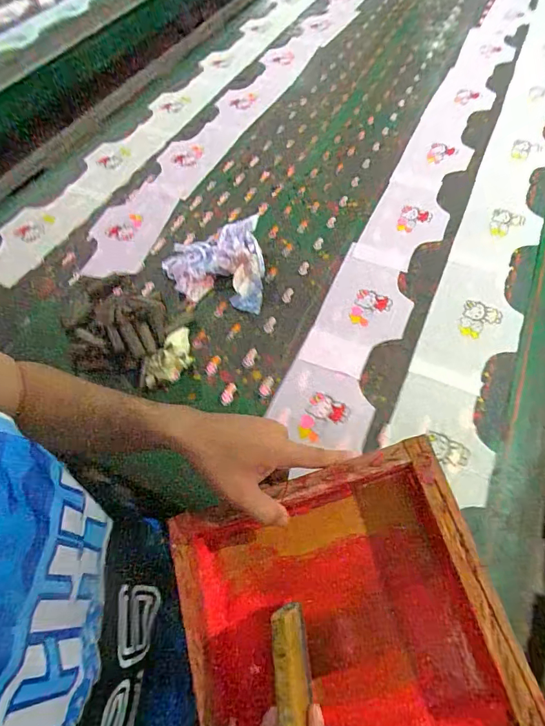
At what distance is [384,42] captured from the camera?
1462 mm

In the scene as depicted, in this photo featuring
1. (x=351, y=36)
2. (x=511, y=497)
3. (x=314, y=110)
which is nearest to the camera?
(x=511, y=497)

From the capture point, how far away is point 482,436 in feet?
2.049

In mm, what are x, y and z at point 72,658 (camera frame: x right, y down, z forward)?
(-149, 220, 307)

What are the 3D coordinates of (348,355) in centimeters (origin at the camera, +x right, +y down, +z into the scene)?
(13.3, -1.3, 71.3)

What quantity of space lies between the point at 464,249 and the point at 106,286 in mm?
750

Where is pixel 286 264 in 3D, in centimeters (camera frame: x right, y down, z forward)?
(2.9, -21.0, 86.0)

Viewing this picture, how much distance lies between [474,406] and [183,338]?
0.506m

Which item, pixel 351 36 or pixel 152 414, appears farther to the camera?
pixel 351 36

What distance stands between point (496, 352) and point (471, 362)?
0.051 m

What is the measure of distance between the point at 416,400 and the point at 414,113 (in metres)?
0.921

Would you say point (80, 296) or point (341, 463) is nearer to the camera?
point (341, 463)

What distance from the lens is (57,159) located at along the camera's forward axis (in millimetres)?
1238

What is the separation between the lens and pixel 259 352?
735mm

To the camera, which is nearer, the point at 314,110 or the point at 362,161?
the point at 362,161

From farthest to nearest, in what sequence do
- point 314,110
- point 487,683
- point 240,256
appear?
1. point 314,110
2. point 240,256
3. point 487,683

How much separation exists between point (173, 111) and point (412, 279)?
3.220ft

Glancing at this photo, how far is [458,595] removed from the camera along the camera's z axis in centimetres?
37.6

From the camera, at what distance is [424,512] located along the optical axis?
1.309ft

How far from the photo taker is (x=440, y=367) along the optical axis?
0.691 m

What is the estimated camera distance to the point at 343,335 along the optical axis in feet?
2.421

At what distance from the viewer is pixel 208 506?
15.37 inches

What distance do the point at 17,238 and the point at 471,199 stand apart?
1.083 metres
